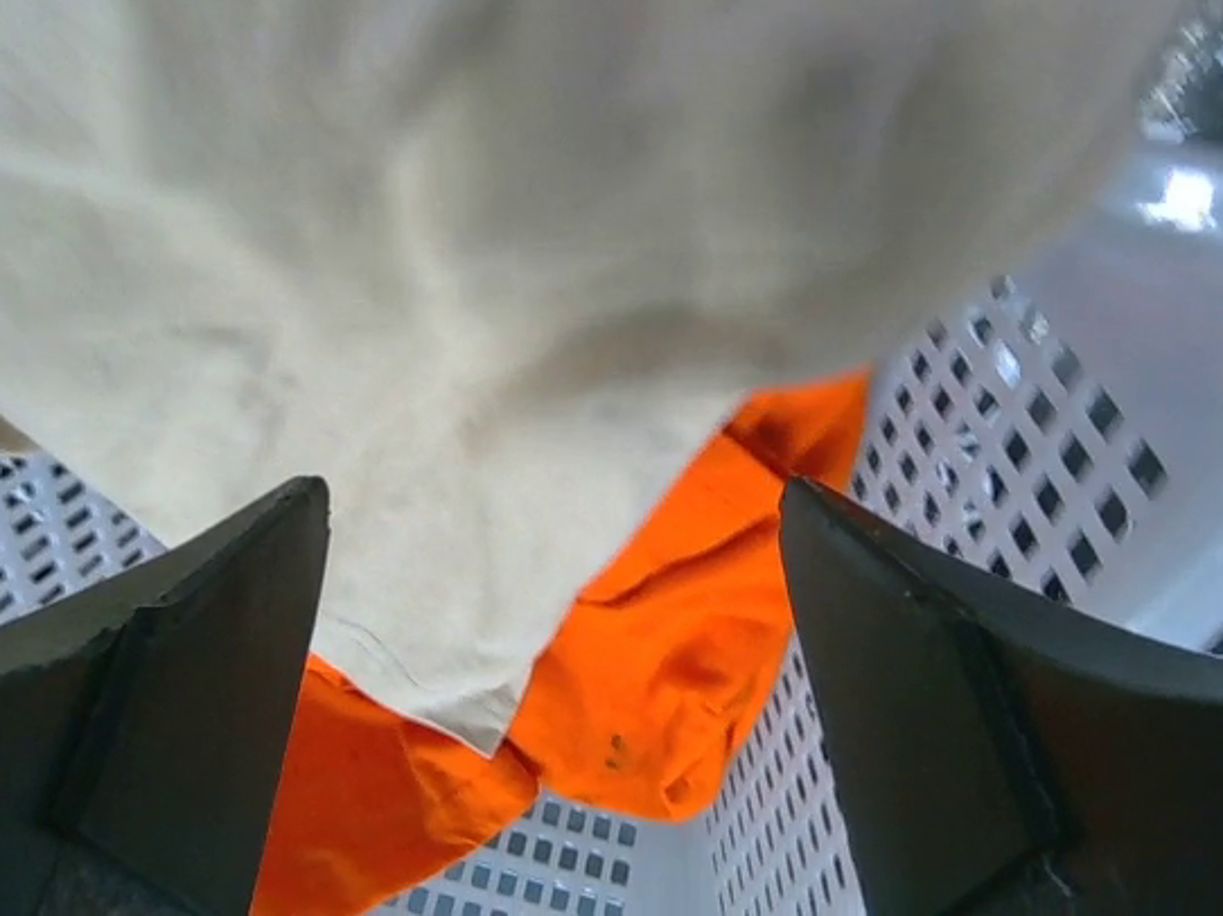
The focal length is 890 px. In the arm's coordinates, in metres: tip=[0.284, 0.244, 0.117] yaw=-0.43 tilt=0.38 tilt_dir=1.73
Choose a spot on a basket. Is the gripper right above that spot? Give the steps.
Basket: at (1066, 436)
Where the gripper would land: (589, 393)
Offset right in the image ≈ 0.089 m
Offset up in the image ≈ 0.002 m
Image right, in the arm's axes = (cos(yaw), sin(yaw)) = (cos(-0.43), sin(-0.43)) = (0.909, -0.417)
Image up, in the arm's axes = (-sin(yaw), cos(yaw)) = (0.417, 0.909)
Move = offset right × image right + offset up × image up = 0.089 × (0.909, -0.417) + 0.002 × (0.417, 0.909) = (0.082, -0.035) m
Target = tip + move = (0.284, 0.244) + (0.082, -0.035) = (0.366, 0.209) m
Distance to move = √(0.082² + (-0.035)²) = 0.089 m
Lined up (within 0.02 m)? 0.089 ≥ 0.02, so no
